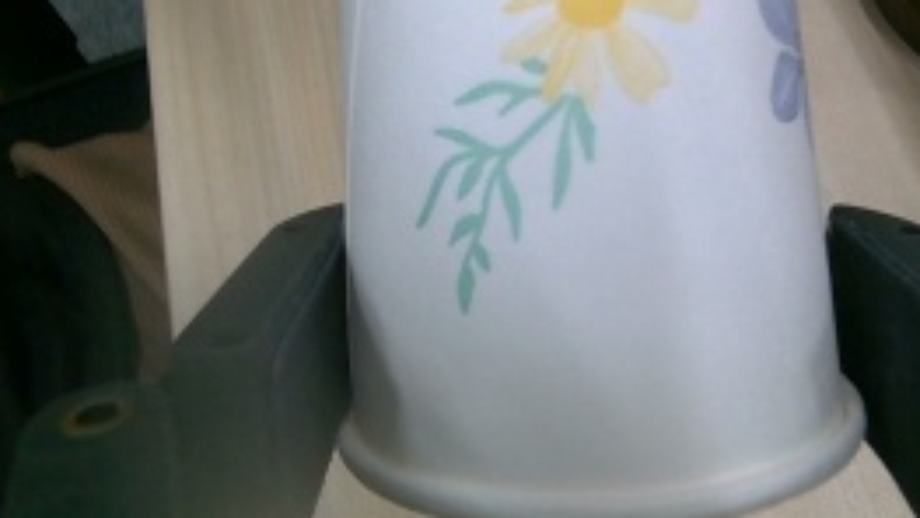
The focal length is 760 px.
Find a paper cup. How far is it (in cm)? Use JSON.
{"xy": [603, 390], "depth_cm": 5.9}
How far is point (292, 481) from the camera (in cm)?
6.3
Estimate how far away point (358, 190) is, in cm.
6.8
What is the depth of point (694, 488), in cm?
6.1
